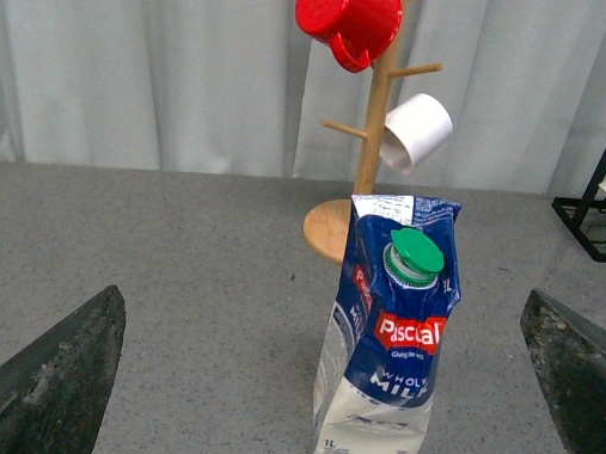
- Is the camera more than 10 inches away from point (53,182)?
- Yes
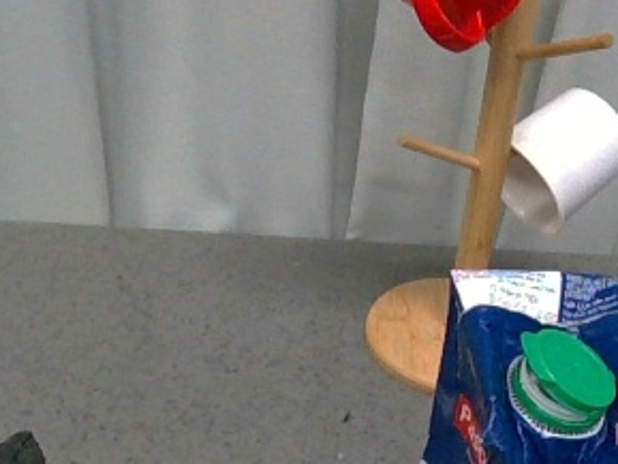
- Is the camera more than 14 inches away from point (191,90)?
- Yes
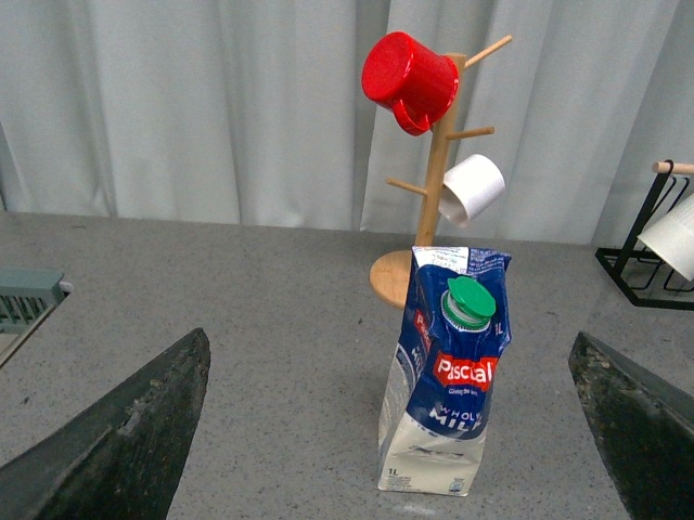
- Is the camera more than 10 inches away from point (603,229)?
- Yes
